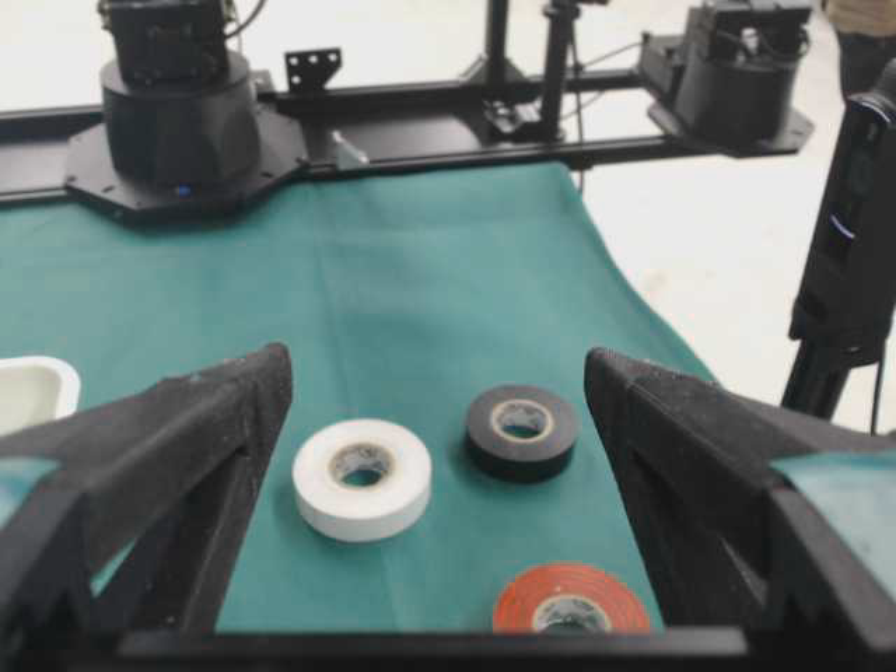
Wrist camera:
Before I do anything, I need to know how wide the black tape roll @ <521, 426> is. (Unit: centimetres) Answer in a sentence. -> From the image, the width of the black tape roll @ <521, 426> is estimated at 6.4 centimetres.
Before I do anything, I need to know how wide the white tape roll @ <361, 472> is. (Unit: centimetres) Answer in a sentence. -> From the image, the width of the white tape roll @ <361, 472> is estimated at 7.5 centimetres.
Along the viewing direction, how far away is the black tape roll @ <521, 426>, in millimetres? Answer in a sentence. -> In camera coordinates, the black tape roll @ <521, 426> has a depth of 552 millimetres.
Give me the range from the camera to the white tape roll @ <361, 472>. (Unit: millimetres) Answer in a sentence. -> The white tape roll @ <361, 472> is at a depth of 519 millimetres.
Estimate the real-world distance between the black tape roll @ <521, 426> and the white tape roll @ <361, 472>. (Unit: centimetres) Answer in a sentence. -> The straight-line distance between the black tape roll @ <521, 426> and the white tape roll @ <361, 472> is 10.4 centimetres.
